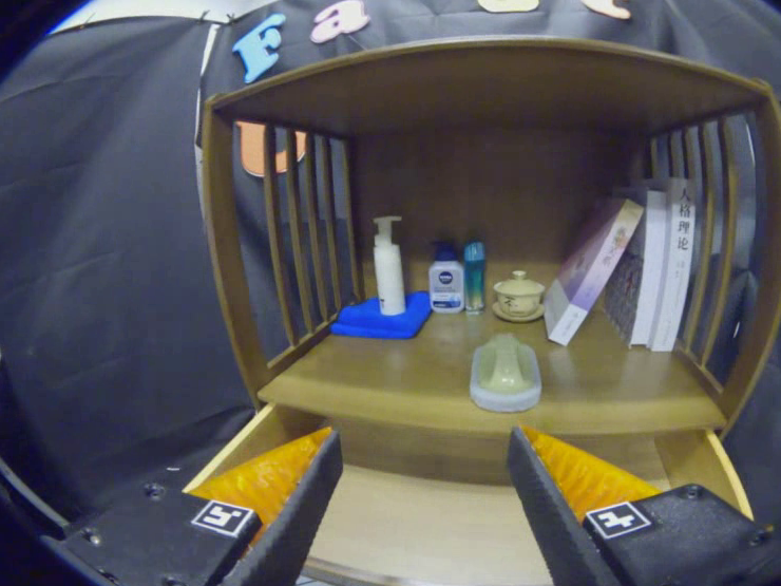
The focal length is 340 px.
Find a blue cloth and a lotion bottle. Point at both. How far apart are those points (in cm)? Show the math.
Blue cloth: pixel (363, 323), depth ~ 51.8 cm
Lotion bottle: pixel (387, 251), depth ~ 53.9 cm
Gap in the image plane ~ 13.5 cm
Depth gap = 53.9 - 51.8 = 2.1 cm
Straight-line distance = sqrt(gap in the image plane**2 + depth gap**2) = sqrt(13.5**2 + 2.1**2) = 13.7 cm
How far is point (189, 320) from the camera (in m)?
0.93
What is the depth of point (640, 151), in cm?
44.2
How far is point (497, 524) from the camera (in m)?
0.28
